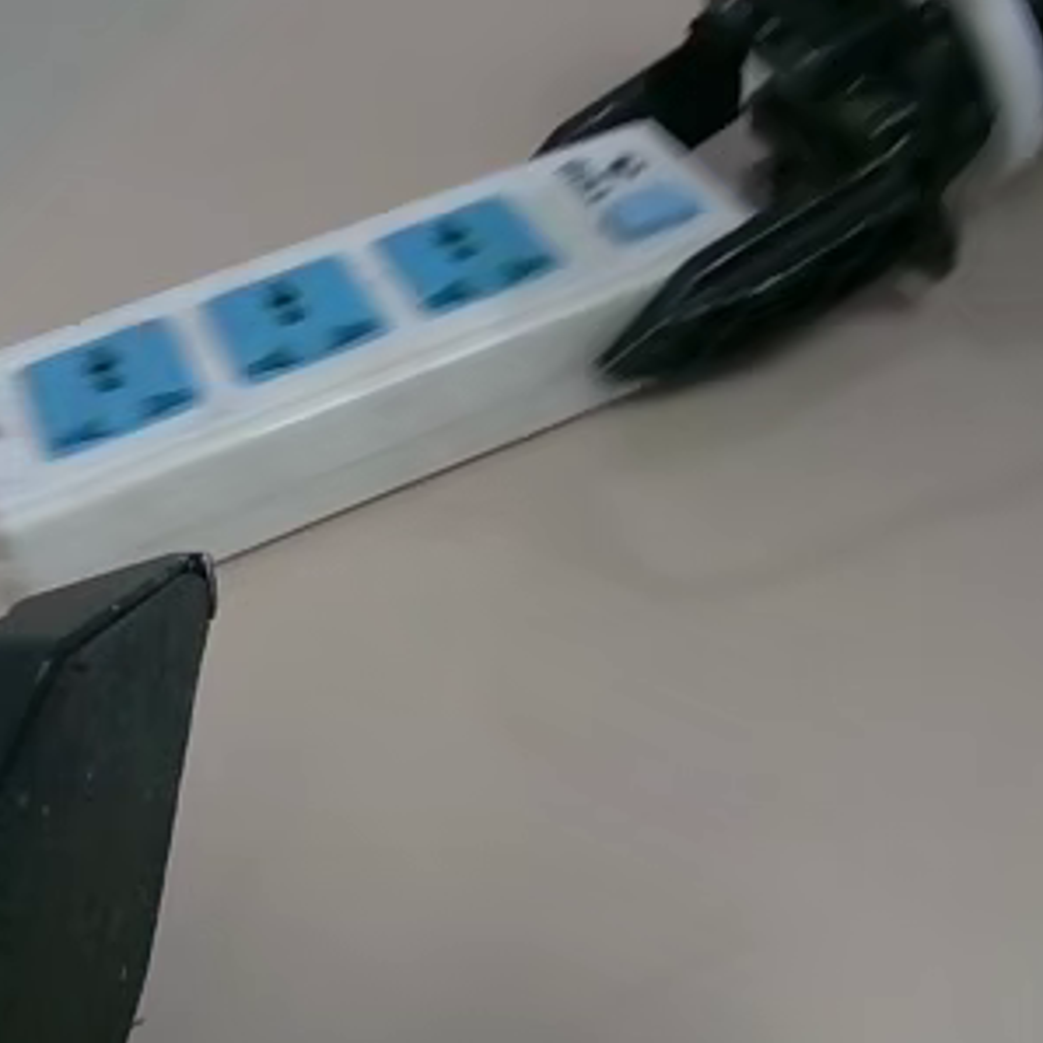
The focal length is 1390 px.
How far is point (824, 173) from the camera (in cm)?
30.9
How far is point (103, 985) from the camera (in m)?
0.079
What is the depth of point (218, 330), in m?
0.296
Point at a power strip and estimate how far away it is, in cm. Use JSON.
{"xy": [267, 397], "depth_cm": 28.1}
